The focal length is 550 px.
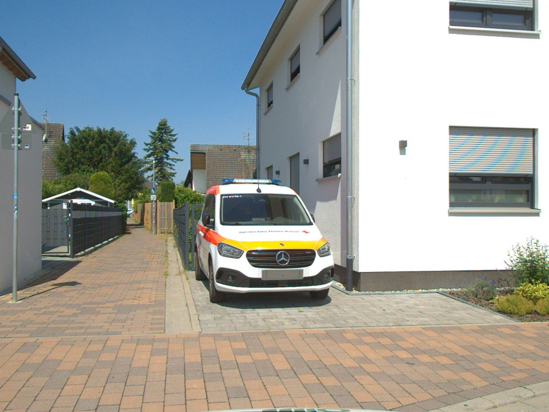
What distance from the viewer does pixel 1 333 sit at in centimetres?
610

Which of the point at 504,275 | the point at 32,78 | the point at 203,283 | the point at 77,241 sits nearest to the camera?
the point at 504,275

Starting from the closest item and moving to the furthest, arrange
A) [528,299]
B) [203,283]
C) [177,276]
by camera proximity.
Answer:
[528,299] → [203,283] → [177,276]

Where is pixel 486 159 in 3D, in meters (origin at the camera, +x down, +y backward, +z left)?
(-0.77, -9.72, -3.73)

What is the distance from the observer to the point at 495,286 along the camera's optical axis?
27.6ft

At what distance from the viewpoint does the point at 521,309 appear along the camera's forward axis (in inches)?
289

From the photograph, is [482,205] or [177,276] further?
[177,276]

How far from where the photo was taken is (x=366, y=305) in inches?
311

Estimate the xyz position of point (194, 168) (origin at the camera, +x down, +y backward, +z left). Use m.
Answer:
(-4.17, -64.17, 9.29)

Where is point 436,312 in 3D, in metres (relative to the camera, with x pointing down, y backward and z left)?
(1.36, -7.43, -2.17)

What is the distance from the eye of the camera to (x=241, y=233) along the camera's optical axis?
790 centimetres

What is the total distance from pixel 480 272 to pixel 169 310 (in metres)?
5.40

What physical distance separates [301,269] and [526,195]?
4890 millimetres

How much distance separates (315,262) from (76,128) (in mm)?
39098

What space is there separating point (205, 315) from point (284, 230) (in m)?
1.67

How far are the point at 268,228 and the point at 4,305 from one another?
3901 mm

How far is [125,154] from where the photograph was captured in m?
43.4

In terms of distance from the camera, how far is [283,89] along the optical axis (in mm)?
16230

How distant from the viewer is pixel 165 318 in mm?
7051

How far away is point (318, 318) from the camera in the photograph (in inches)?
278

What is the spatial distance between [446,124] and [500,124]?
3.30 ft

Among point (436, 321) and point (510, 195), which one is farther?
point (510, 195)

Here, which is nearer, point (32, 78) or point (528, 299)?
point (528, 299)
